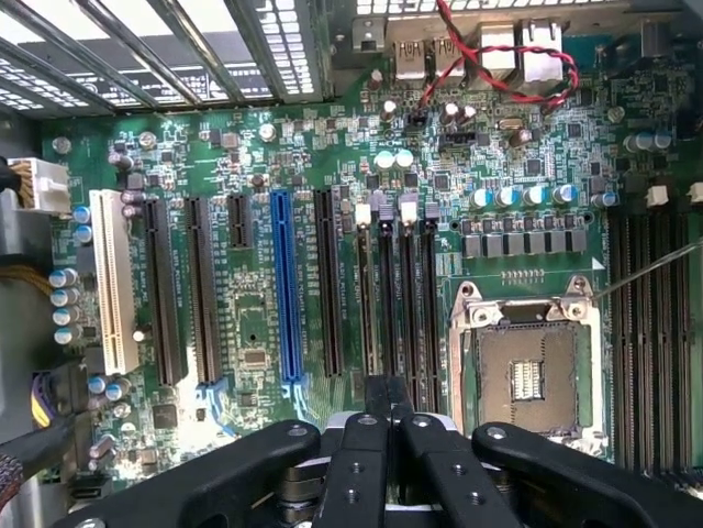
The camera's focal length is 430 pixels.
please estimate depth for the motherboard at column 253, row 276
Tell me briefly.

The motherboard at column 253, row 276 appears at a camera distance of 21.5cm.

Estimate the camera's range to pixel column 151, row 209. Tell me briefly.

The range from the camera to pixel column 151, row 209 is 20.4cm.

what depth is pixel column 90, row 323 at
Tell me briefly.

The distance from the camera to pixel column 90, row 323 is 21.4cm.

